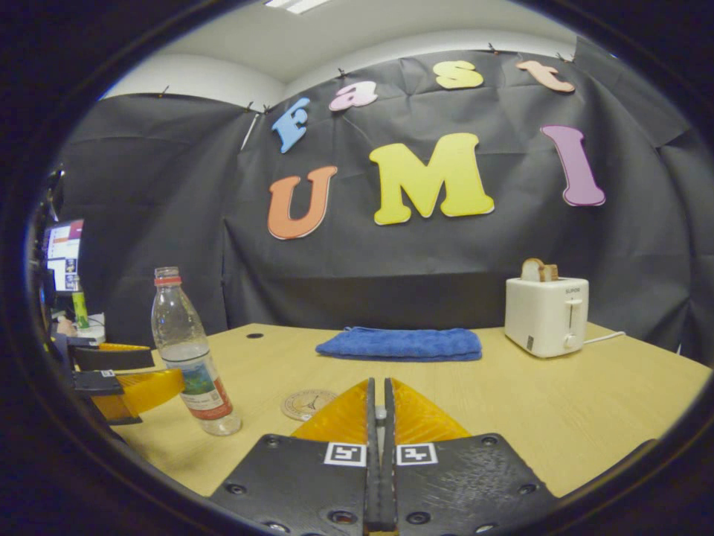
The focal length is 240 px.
What's the length of the vector from the surface at x=571, y=296 to the surface at x=543, y=218?
=> 0.306 metres
Find the difference in distance from the camera, the surface at x=506, y=161 versus the surface at x=571, y=296.
=> 0.235 metres
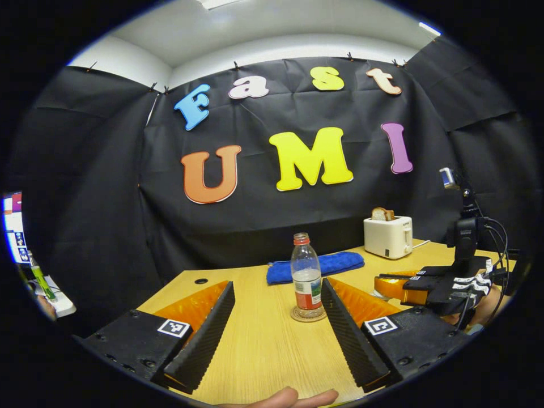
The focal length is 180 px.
What's the length of the vector from the surface at x=250, y=72 to the surface at x=138, y=137?
=> 0.785 metres
Find the difference in distance from the camera, the surface at x=366, y=83 versus the surface at x=349, y=260.
=> 0.192 metres
